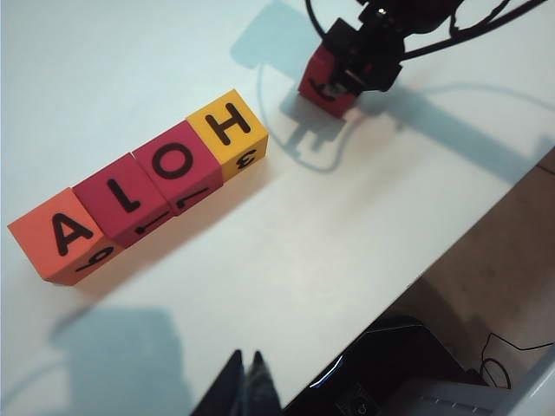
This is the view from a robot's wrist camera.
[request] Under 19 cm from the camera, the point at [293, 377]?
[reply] No
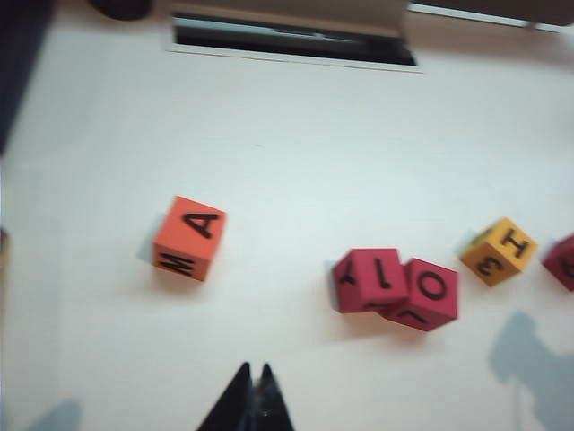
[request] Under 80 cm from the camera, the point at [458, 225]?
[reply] Yes
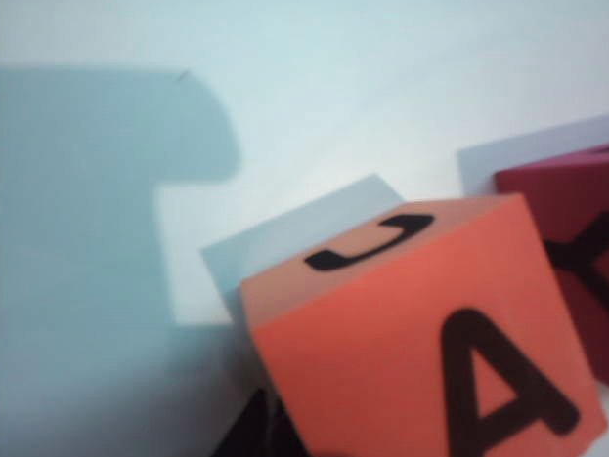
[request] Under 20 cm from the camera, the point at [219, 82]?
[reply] Yes
